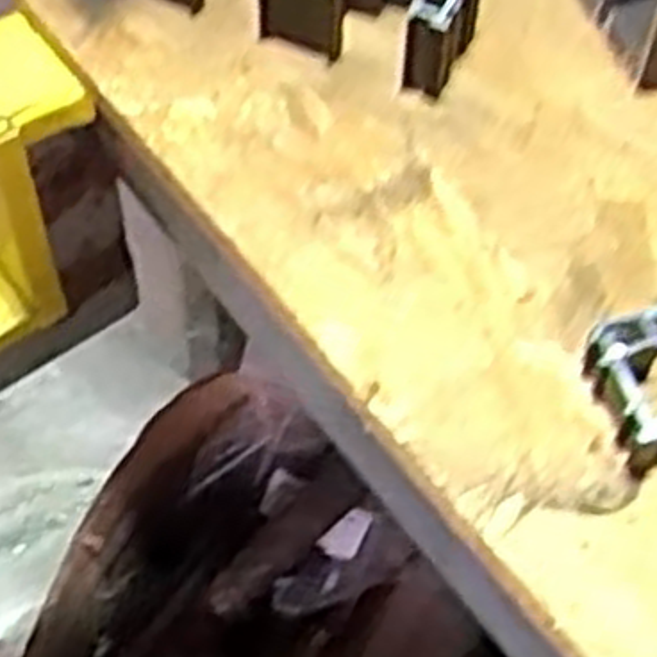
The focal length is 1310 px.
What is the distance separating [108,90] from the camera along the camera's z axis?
0.372m

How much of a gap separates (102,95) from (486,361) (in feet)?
0.451

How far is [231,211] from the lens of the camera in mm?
352

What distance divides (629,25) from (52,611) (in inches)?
21.22

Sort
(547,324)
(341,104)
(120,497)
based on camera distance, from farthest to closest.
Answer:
(120,497)
(341,104)
(547,324)

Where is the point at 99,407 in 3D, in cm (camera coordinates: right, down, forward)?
(-18.9, 6.6, 107.5)

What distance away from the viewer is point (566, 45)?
37.9 centimetres

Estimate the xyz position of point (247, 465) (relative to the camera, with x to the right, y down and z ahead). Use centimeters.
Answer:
(-5.3, 8.9, 86.2)

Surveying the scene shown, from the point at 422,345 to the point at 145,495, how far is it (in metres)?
0.568

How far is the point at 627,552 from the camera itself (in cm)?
30.4

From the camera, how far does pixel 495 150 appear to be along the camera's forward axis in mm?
364

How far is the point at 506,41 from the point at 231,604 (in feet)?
1.705

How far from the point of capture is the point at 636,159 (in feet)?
1.190

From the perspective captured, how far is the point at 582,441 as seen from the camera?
318 millimetres

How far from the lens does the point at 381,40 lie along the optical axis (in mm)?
378

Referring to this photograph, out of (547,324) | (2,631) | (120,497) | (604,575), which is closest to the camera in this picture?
(604,575)

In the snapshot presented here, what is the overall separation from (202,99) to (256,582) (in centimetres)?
50.7

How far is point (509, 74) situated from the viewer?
14.77 inches

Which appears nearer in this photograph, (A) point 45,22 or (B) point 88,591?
(A) point 45,22

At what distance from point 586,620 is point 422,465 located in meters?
0.050

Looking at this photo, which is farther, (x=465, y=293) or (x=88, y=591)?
(x=88, y=591)

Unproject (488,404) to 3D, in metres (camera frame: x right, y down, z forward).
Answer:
(0.038, 0.018, 0.323)

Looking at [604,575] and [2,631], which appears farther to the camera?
[2,631]
